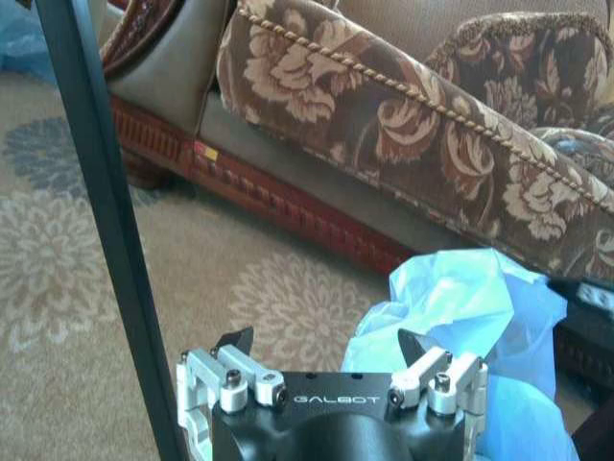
Query: Estimate the distance between the camera and the spot at pixel (x=512, y=196). (in cm) Answer in JSON.
Result: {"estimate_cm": 71.5}
Query: Distance of the black tripod leg at (x=106, y=221) from the lens (cm)? Answer in JSON.
Result: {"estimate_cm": 20.1}
Query: What's the camera depth reading for the sofa at (x=403, y=126) (cm)? Answer in JSON.
Result: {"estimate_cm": 66.4}
Query: Given the spot at pixel (x=87, y=319) and the spot at pixel (x=328, y=231), return the one farther from the camera. Answer in JSON.
Result: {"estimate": "spot at pixel (x=328, y=231)"}
Query: What margin of depth does the spot at pixel (x=202, y=149) have over the spot at pixel (x=88, y=230) (cm)? Answer in JSON.
Result: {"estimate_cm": 11.7}
Query: Please tell me the depth of the spot at pixel (x=276, y=279) as seen from the camera. (in cm) Answer in JSON.
Result: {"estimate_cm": 77.3}
Query: How far is the spot at pixel (x=471, y=109) from me, looking through this camera (cm)? Answer in JSON.
Result: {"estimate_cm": 68.6}
